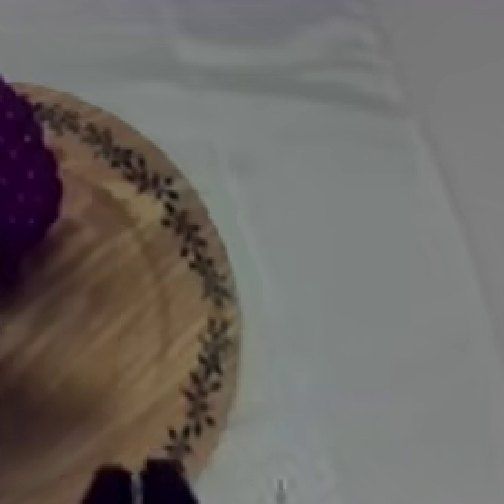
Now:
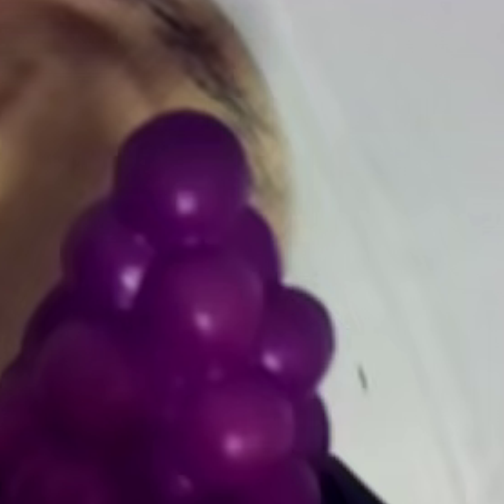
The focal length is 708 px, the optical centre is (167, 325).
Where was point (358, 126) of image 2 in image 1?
[293, 310]
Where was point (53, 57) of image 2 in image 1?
[94, 225]
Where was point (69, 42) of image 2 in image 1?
[106, 217]
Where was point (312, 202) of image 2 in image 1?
[255, 359]
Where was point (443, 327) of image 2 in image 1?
[341, 464]
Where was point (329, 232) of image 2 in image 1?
[264, 383]
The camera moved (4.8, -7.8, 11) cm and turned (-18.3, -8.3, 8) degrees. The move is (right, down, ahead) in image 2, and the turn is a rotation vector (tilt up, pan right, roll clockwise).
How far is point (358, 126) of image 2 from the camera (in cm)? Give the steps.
Same point in image 1: (293, 310)
Lens distortion: too large to triangulate
Depth ≈ 33.2 cm
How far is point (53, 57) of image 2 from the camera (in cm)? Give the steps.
Same point in image 1: (94, 225)
Lens distortion: too large to triangulate
Depth ≈ 29.7 cm
